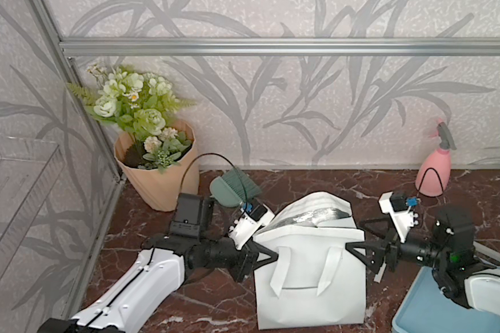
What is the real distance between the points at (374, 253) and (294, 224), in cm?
17.2
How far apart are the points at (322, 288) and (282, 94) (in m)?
0.53
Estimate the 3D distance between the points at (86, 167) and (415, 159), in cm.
93.1
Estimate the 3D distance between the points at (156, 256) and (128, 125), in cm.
44.2
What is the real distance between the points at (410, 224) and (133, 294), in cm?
49.2
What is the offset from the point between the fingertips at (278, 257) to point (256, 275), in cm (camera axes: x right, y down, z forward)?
-4.2, 3.3, -0.6
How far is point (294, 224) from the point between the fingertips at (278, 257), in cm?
7.5
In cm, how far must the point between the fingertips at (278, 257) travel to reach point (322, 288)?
10.6
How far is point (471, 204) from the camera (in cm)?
116.6
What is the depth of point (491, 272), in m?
0.68
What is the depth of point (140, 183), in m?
1.03
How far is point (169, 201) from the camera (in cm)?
108.8
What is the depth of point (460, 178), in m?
1.22
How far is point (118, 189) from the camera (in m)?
1.23
